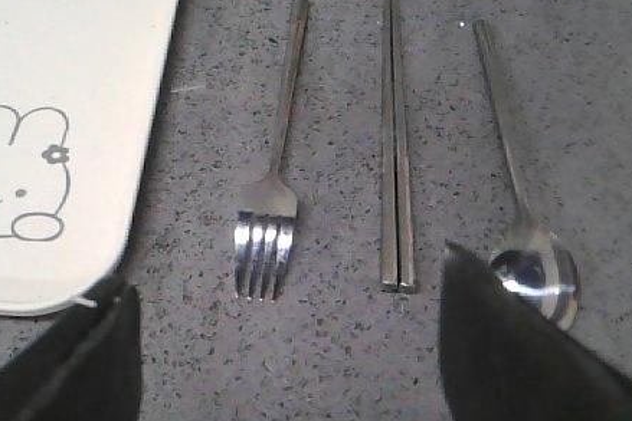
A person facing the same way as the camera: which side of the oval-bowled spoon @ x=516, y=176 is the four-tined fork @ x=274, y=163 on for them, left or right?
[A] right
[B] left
[B] left
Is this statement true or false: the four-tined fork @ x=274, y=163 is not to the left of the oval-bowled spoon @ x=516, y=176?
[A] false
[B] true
[A] false
